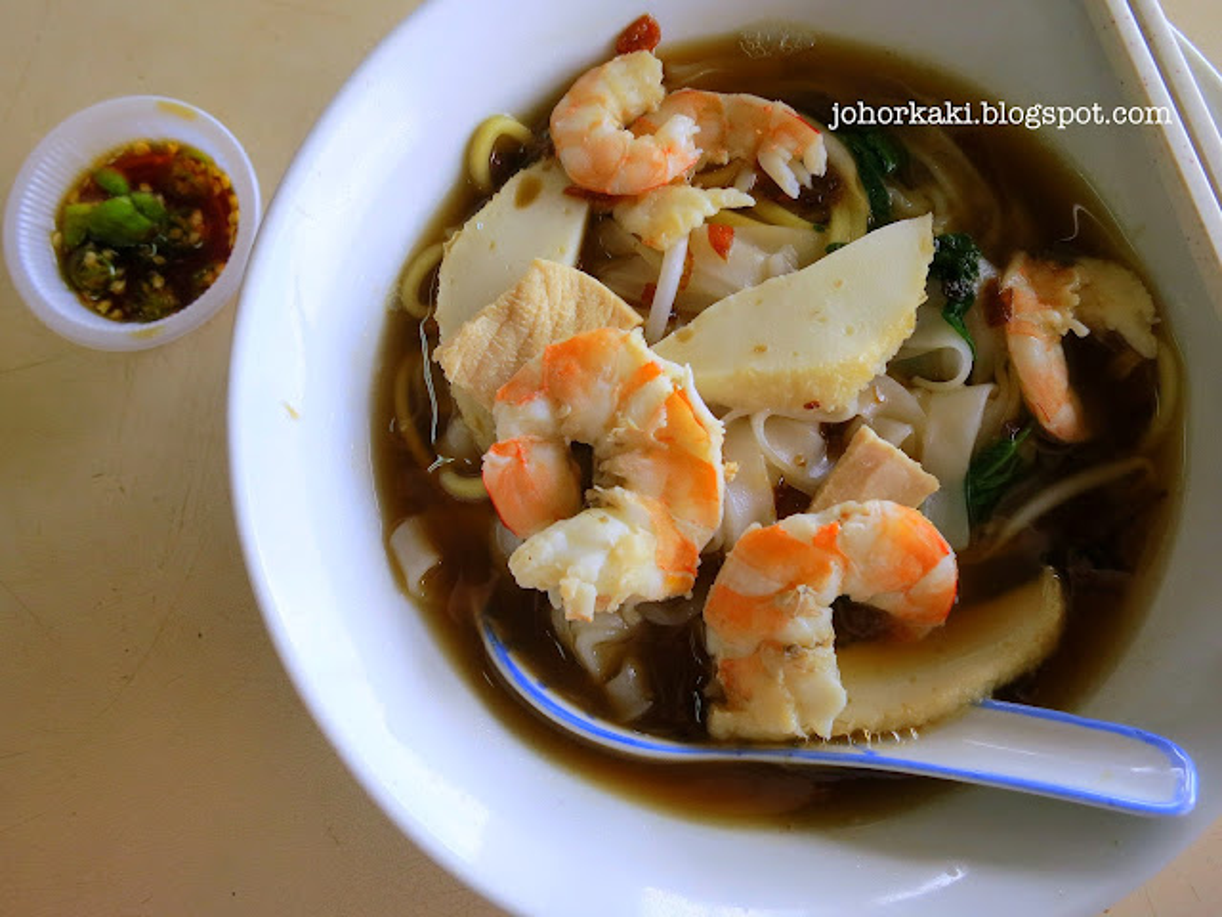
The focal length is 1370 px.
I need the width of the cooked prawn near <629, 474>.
40 mm.
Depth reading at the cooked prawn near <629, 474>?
234 mm.
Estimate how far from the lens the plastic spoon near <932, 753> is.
254 mm.
